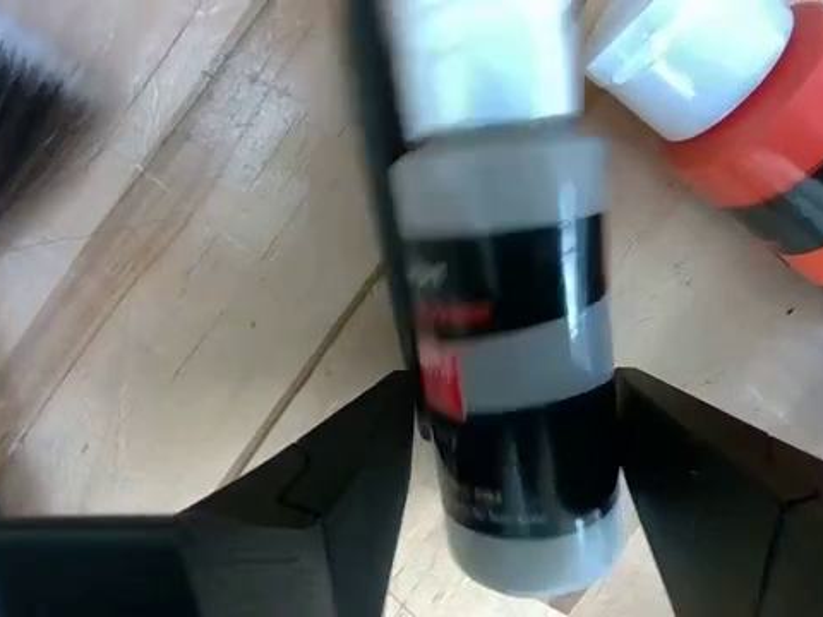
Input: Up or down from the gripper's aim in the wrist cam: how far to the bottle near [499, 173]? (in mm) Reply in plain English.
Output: A correction of 45 millimetres up.
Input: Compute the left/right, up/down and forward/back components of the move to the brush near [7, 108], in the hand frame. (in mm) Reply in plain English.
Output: The fingertips need to go 79 millimetres left, 54 millimetres up and 10 millimetres back.
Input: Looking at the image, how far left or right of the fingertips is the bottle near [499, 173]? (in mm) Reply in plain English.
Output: 7 millimetres left or so.
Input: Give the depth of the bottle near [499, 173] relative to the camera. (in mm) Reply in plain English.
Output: The depth is 77 millimetres.
